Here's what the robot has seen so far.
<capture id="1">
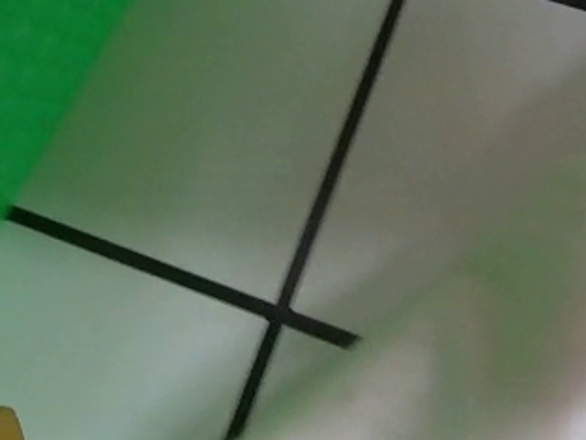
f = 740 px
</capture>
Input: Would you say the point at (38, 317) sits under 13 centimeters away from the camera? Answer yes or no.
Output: No.
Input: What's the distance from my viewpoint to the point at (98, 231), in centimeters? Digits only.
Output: 18.2
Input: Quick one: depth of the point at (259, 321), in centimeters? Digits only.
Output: 17.3
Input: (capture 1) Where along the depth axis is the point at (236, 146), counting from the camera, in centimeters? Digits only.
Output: 18.4
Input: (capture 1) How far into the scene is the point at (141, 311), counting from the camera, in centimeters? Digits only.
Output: 17.6
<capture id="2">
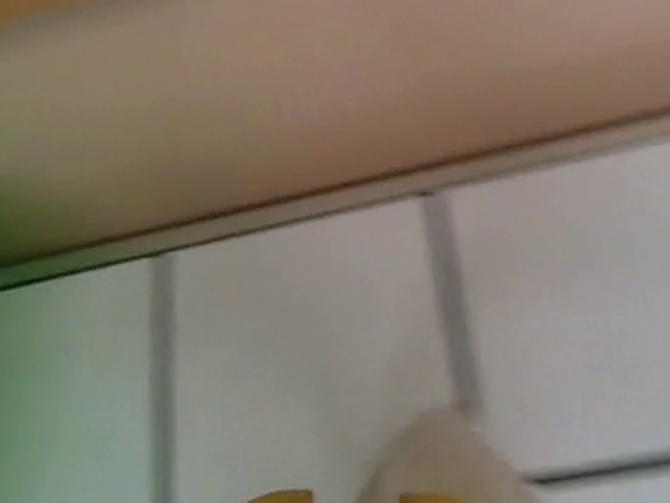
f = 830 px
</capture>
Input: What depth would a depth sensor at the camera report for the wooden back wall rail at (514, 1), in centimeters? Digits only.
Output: 22.0
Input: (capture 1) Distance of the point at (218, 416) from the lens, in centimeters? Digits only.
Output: 16.9
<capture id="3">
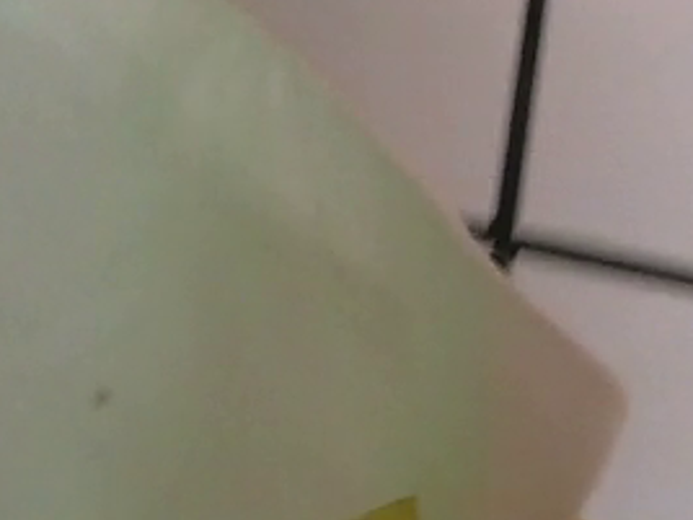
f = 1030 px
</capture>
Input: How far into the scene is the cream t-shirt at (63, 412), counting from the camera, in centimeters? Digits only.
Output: 14.3
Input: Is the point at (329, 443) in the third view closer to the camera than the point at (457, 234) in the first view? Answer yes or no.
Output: Yes.
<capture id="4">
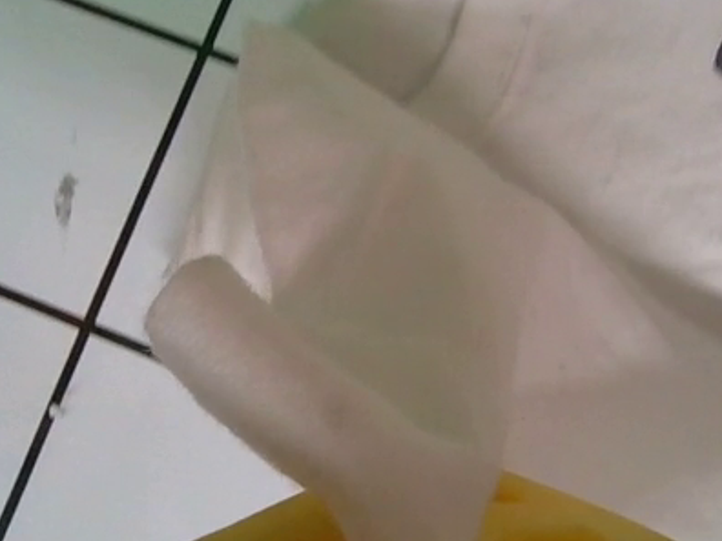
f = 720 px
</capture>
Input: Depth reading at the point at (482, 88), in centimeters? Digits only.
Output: 23.6
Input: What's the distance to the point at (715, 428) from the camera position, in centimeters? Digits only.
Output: 21.6
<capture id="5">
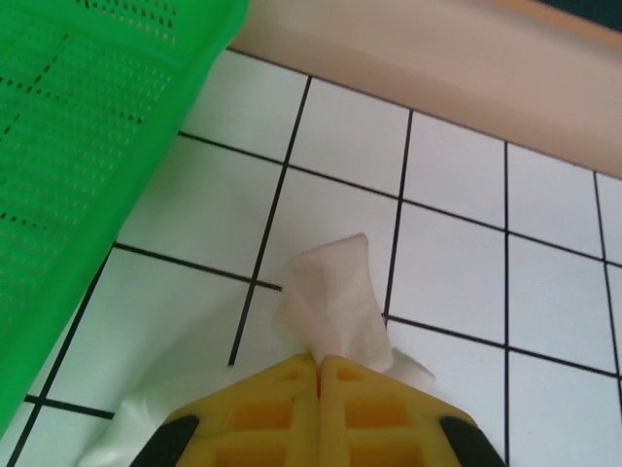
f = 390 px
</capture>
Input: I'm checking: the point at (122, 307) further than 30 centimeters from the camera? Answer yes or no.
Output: No.
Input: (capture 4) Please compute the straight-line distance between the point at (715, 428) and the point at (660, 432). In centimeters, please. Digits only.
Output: 1.7
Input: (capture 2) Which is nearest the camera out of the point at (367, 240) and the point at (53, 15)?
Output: point at (53, 15)
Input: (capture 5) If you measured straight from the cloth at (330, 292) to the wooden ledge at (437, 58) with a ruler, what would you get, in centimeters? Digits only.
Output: 28.5
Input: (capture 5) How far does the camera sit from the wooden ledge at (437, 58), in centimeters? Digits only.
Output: 32.2
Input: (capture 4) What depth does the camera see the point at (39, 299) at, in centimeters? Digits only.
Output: 24.5
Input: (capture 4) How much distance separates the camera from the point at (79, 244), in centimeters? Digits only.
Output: 24.5
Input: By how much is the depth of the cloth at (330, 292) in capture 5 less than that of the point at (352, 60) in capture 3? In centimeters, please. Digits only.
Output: 4.9
